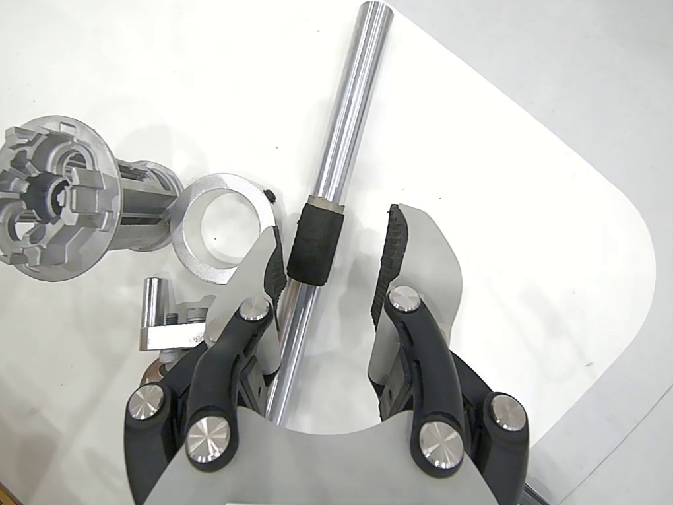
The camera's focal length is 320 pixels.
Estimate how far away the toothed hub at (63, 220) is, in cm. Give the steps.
Actual size ≈ 5.2 cm
Edge pixels: (34, 276), (106, 143)
Size in the image = √((106 - 34)² + (276 - 143)²) = 151 px
Distance = focal length × actual size / size in the image = 320 × 5.2 / 151 = 11.0 cm
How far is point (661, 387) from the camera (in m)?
0.72
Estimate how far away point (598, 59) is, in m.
0.74
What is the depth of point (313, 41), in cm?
14.9
